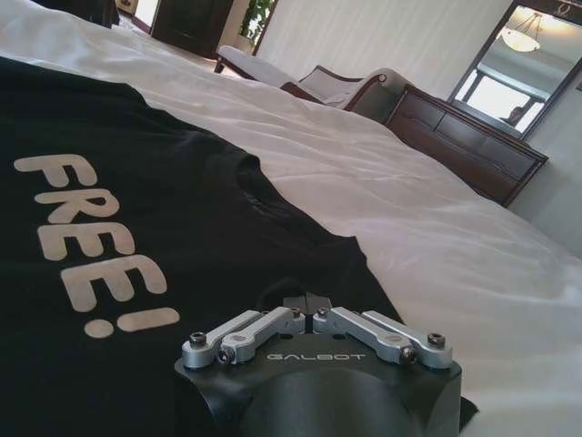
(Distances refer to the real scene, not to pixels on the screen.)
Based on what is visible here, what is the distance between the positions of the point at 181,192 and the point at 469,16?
11.392 feet

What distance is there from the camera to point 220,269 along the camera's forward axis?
26.1 cm

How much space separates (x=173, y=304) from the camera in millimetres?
222

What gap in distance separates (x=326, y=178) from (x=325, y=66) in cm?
363.1

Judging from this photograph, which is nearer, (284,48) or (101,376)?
(101,376)

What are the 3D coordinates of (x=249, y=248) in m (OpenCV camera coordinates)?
(-0.031, 0.023, 0.292)

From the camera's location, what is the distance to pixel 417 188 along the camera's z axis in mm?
769

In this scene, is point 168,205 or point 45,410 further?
point 168,205

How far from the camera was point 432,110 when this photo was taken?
8.953 feet

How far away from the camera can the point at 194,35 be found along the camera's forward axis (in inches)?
176.76

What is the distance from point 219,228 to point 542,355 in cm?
37.0

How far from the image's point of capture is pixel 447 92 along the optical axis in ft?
10.085

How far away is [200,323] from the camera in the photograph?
0.220 metres

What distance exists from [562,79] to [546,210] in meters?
0.965

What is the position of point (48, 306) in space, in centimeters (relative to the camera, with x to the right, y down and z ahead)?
(-12.6, 4.5, 18.6)

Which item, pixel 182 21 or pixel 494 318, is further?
pixel 182 21

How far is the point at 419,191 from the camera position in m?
0.754

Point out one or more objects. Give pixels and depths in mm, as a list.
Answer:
- black fabric (183,208): 300 mm
